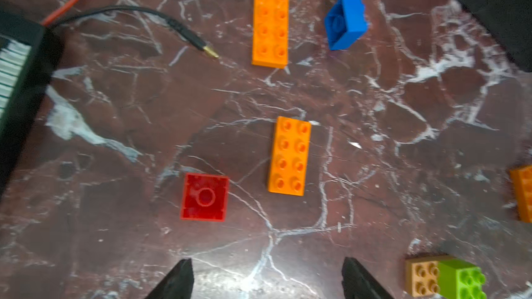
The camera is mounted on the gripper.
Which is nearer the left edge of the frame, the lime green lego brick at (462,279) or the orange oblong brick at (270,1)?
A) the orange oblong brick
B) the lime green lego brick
A
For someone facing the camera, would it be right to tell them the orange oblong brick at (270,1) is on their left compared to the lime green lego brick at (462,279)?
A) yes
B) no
B
